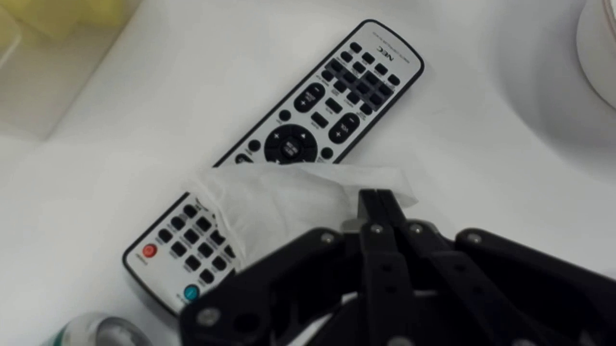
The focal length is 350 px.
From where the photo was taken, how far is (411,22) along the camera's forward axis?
0.25 m

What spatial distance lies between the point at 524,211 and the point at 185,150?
0.22m

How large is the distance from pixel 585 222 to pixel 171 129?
26.9cm

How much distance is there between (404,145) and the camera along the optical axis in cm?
22.8

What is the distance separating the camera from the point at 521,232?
8.73 inches

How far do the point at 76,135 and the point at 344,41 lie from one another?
173mm

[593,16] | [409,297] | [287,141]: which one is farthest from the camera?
[593,16]

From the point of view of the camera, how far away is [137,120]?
21.9 cm

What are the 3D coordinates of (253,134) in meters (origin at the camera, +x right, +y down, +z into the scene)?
(-0.032, -0.023, 0.201)

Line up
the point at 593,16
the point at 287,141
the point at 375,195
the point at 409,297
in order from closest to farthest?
1. the point at 409,297
2. the point at 375,195
3. the point at 287,141
4. the point at 593,16

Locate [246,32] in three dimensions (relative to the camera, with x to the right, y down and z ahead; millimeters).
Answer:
(-43, -95, 237)

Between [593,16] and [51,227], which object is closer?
[51,227]

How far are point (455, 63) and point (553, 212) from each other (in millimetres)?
117

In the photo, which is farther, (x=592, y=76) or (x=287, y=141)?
(x=592, y=76)

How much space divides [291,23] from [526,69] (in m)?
0.17

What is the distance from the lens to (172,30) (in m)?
0.23

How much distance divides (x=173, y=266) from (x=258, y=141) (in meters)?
0.08

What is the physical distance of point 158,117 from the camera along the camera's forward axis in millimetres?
220

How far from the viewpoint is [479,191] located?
225 mm

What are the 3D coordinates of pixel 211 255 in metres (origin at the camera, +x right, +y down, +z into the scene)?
(-0.052, 0.043, 0.185)

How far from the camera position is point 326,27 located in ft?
0.80

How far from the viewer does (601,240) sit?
8.84 inches
